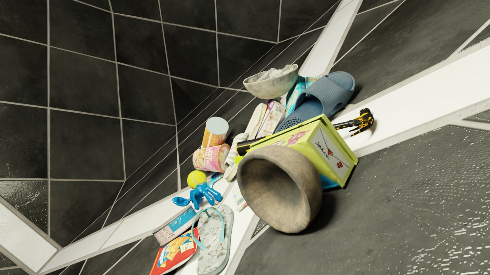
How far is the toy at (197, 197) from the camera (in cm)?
104.4
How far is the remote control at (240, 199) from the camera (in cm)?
90.1
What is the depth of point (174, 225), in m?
0.952
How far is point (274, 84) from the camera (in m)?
1.058
